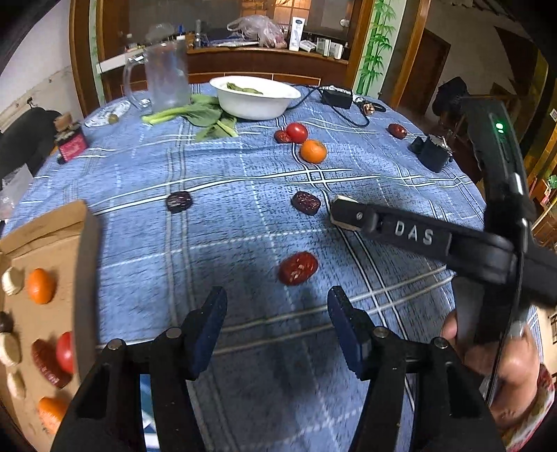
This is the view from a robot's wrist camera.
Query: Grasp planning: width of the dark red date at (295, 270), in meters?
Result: 0.021 m
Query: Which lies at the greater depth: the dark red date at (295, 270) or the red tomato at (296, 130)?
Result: the red tomato
